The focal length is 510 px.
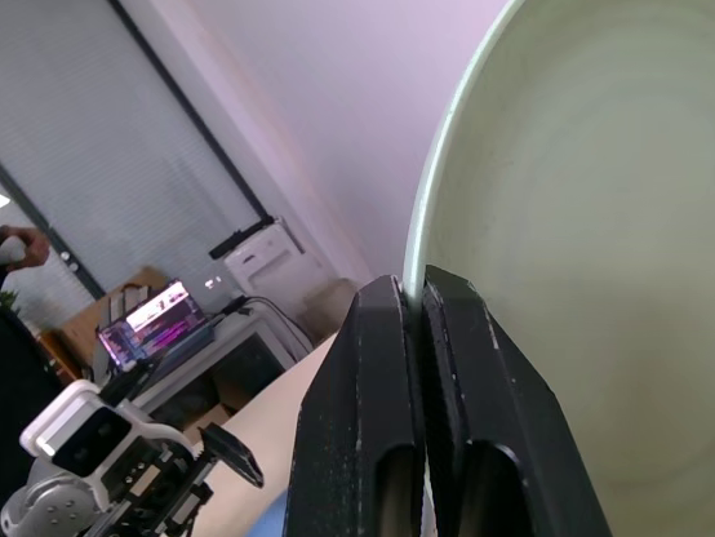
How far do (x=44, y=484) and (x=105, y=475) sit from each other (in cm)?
4.3

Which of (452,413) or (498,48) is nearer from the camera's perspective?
(452,413)

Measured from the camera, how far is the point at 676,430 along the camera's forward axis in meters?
0.14

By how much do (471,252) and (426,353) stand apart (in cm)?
4.1

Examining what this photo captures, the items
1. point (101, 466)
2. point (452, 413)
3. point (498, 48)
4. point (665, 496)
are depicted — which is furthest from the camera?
point (101, 466)

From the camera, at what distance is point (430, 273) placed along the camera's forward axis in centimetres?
8.6

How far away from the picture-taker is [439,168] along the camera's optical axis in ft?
0.28

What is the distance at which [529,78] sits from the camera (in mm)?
109

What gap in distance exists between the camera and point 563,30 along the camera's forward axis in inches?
4.28

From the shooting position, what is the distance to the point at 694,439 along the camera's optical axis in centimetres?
13.8

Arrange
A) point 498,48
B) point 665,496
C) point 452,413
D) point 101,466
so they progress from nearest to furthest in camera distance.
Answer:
point 452,413, point 498,48, point 665,496, point 101,466

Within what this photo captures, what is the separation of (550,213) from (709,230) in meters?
0.05

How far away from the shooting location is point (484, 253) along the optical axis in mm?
114

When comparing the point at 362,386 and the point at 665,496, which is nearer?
the point at 362,386

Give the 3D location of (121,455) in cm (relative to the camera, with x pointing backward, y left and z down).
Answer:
(-35.0, 16.1, 12.7)

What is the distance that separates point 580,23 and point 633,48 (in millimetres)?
20

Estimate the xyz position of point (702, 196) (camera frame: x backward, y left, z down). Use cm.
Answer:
(-13.5, -9.3, -1.9)

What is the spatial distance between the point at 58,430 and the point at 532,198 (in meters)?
0.34

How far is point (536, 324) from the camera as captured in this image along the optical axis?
12.0 centimetres

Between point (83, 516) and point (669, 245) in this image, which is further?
point (83, 516)

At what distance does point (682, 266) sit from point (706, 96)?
4.6 cm

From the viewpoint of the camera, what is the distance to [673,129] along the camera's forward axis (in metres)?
0.13

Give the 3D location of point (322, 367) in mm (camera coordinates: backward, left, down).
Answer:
(-72, 5, 14)
